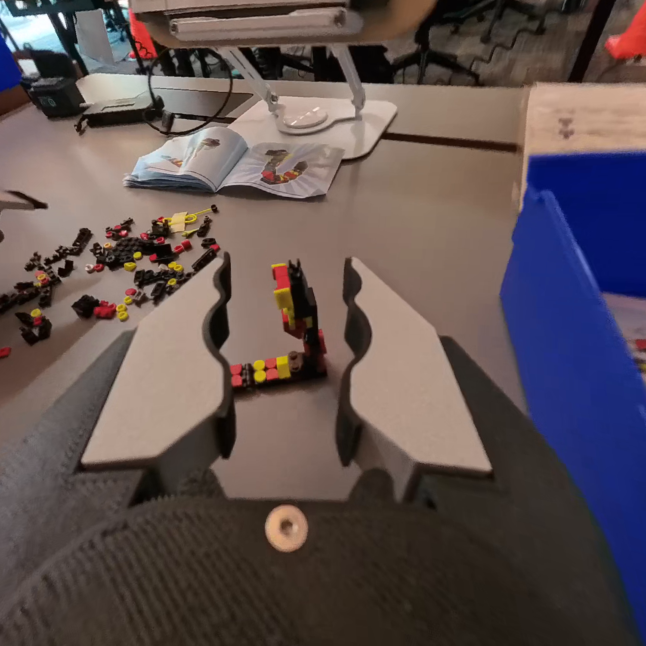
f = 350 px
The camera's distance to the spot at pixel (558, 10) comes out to 282.7 cm.
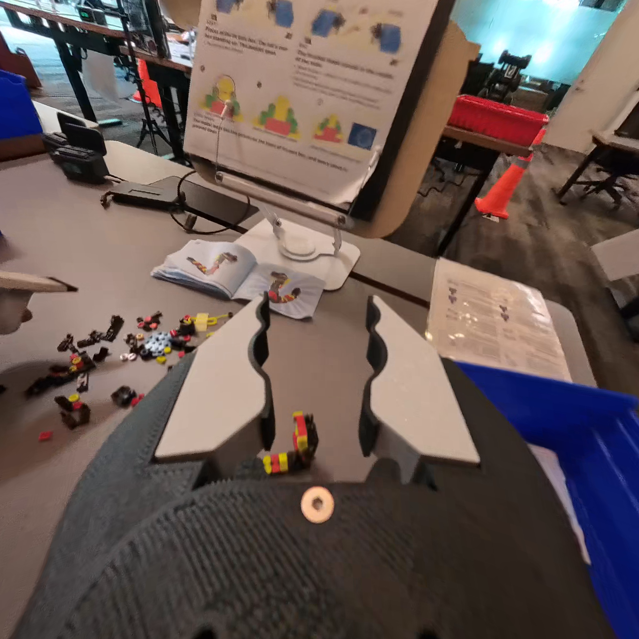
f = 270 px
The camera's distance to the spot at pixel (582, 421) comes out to 30.4 cm.
